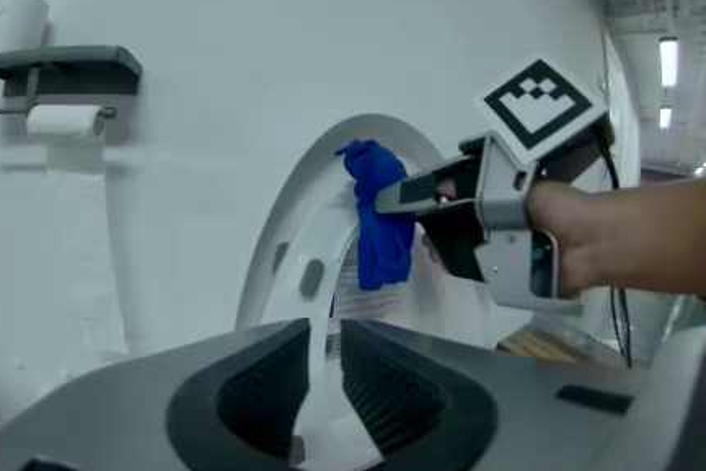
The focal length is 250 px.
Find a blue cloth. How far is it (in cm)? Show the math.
Pixel: (387, 237)
Opposite edges: (367, 140), (392, 283)
Apparent size = sqrt((392 - 367)**2 + (283 - 140)**2) = 145 px
Physical size ~ 13.8 cm
Distance from the camera = focal length * physical size / apparent size = 250 * 13.8 / 145 = 23.8 cm
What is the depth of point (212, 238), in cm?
40.4
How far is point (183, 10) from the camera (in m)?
0.317
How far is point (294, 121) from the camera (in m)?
0.417
